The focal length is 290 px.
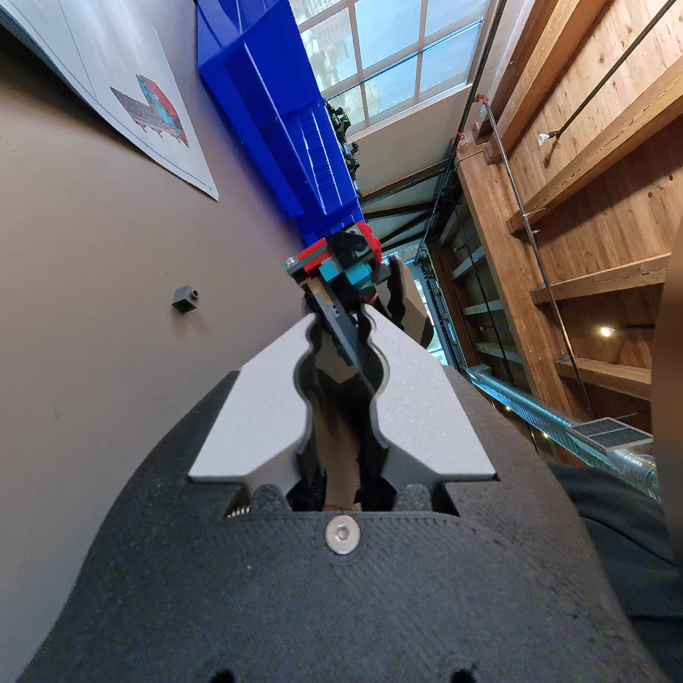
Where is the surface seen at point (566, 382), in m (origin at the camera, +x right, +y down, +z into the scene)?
(3.636, 0.657, 4.623)

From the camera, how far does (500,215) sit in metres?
4.709

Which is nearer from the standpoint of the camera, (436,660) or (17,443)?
(436,660)

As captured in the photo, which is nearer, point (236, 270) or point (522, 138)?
point (236, 270)

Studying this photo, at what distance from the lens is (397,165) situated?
4.932 metres

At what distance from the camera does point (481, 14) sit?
9.648 ft

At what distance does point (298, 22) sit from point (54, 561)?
3781mm

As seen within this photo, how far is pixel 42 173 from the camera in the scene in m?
0.100

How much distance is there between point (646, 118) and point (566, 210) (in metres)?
1.695

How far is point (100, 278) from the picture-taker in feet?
0.355

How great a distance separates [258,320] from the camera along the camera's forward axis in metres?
0.224

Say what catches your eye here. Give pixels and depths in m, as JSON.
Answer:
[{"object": "table", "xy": [92, 295], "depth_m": 0.103}, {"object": "instruction sheet", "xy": [111, 85], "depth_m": 0.145}, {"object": "lego build", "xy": [334, 266], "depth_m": 0.135}, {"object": "loose brick", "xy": [185, 297], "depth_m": 0.138}]

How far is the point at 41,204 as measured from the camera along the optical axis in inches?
3.80

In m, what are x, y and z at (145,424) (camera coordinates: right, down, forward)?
(-0.073, 0.031, 0.106)

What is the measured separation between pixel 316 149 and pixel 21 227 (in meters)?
0.479

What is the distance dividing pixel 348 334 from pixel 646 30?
3.849 m

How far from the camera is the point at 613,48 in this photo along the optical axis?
2.529 metres

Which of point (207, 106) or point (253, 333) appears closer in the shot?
point (253, 333)
